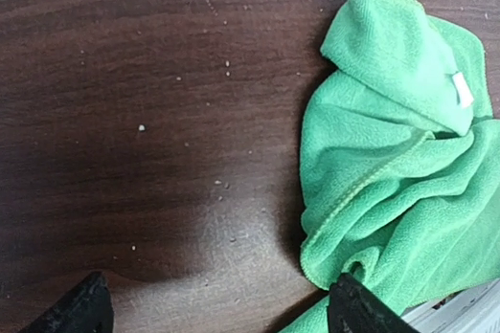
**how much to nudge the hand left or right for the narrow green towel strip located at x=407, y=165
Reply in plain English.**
For the narrow green towel strip located at x=407, y=165: 117 millimeters right.

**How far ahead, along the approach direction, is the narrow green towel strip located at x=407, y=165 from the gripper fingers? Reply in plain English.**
That'd be 88 millimeters.

